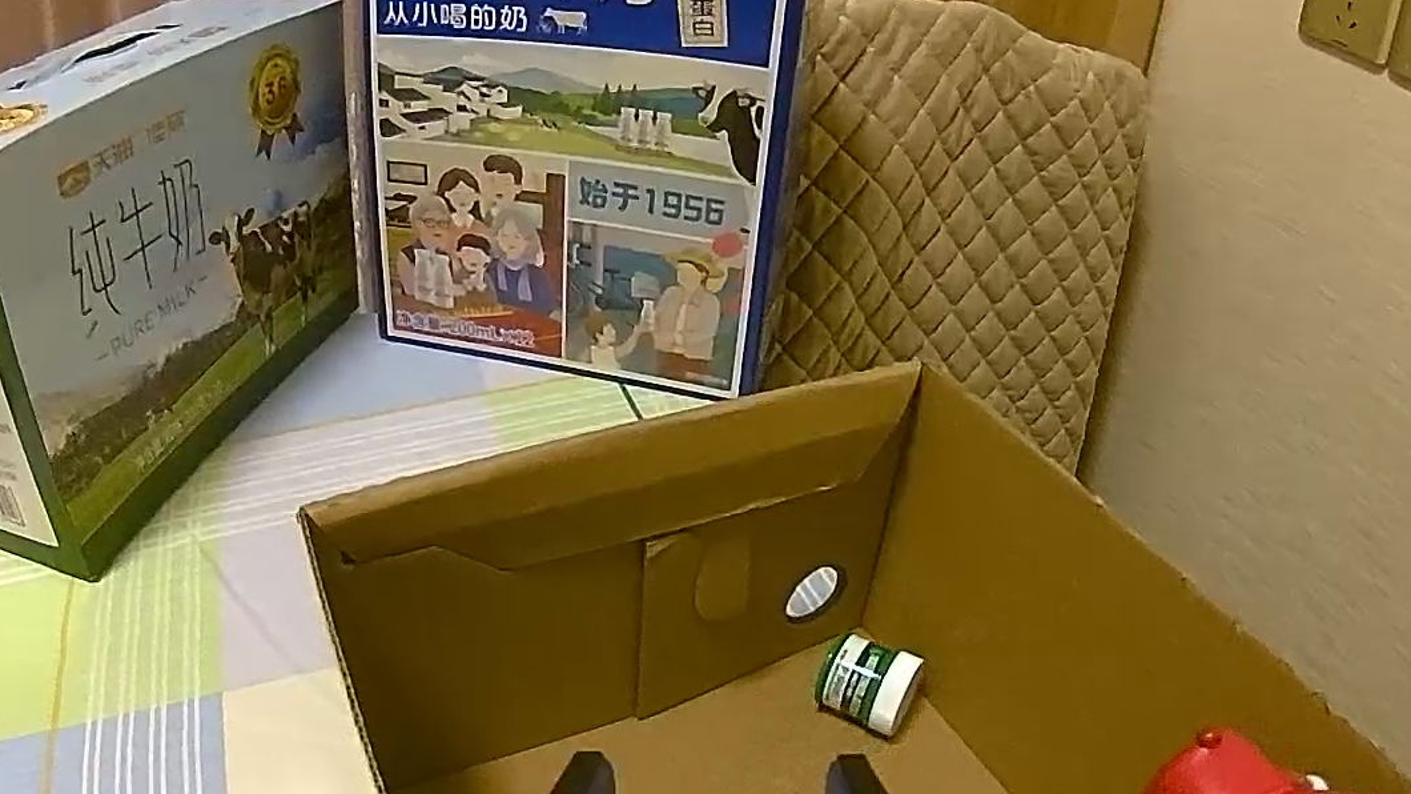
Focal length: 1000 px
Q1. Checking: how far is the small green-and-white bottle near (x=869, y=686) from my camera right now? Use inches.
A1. Roughly 14.4 in from the viewpoint.

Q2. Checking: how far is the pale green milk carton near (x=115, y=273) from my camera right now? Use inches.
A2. Roughly 14.3 in from the viewpoint.

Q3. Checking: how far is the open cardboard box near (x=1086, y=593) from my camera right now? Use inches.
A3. Roughly 11.7 in from the viewpoint.

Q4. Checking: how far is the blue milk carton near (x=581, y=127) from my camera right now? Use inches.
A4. Roughly 18.2 in from the viewpoint.

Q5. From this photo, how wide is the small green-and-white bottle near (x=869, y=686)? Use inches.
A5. Probably around 1.5 in.

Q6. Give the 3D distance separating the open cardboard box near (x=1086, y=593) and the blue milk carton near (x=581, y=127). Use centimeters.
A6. Roughly 33.1 cm in a straight line.

